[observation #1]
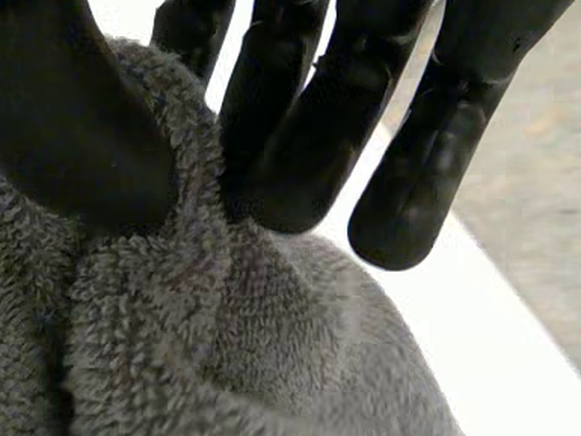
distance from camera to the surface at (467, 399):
18.7 inches.
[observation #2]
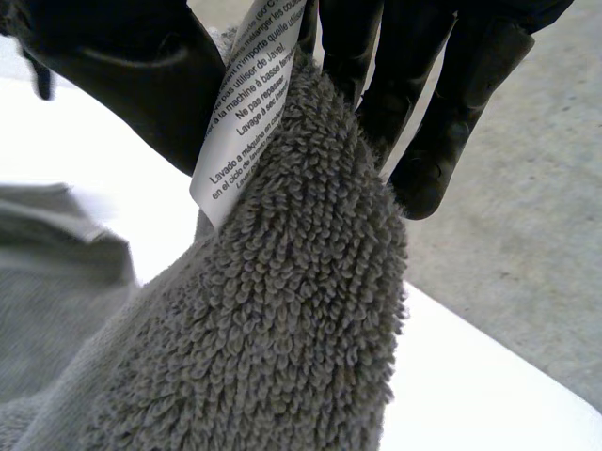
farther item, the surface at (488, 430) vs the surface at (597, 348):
The surface at (597, 348).
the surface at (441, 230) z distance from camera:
25.8 inches.
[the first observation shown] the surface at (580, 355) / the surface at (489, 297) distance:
4.1 inches.
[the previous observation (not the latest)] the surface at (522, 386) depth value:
22.4 inches.
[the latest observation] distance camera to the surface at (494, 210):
24.0 inches.
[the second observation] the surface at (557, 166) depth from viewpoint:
22.0 inches.
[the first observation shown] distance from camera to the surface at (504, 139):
30.3 inches.
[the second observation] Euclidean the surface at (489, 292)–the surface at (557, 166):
9.0 inches.
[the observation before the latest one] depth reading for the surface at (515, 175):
29.5 inches.
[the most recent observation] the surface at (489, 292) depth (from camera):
24.9 inches.
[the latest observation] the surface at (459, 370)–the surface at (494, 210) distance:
10.5 inches.
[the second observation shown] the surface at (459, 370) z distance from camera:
20.0 inches.
